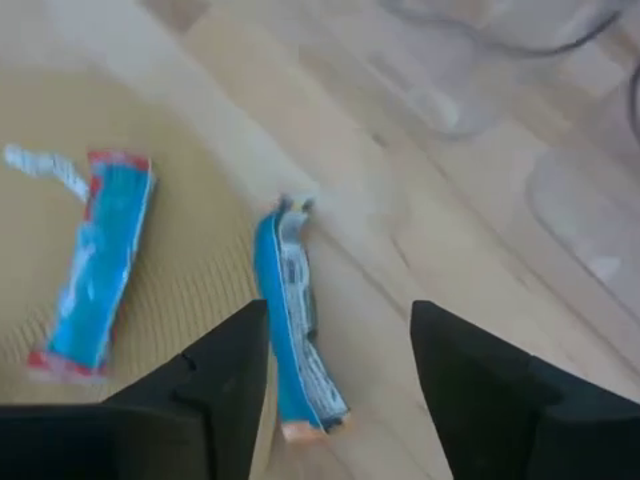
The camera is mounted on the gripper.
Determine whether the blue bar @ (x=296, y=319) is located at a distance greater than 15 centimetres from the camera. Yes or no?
yes

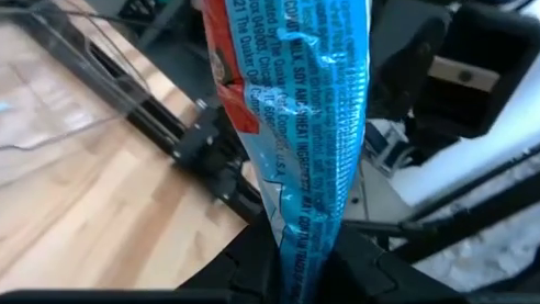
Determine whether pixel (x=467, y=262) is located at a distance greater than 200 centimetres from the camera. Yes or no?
yes

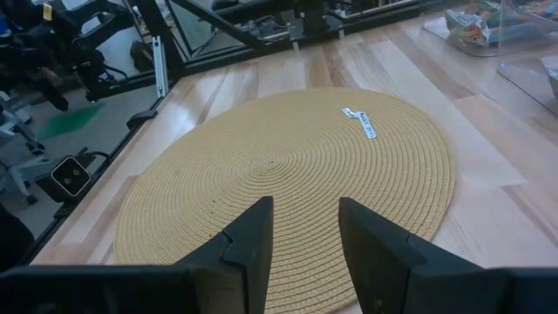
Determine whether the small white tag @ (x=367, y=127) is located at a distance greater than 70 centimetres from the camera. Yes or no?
no

